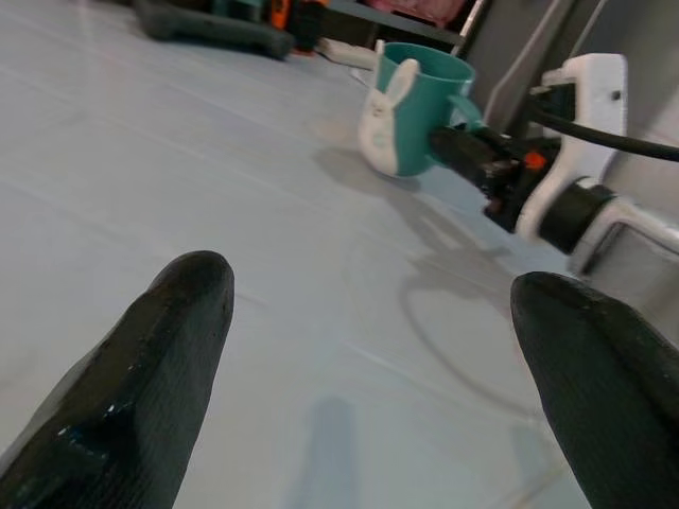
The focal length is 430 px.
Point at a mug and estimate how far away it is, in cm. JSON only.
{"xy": [413, 106], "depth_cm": 33.4}
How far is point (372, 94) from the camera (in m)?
0.36
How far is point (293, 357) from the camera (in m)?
0.19
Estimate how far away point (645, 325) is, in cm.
7.2
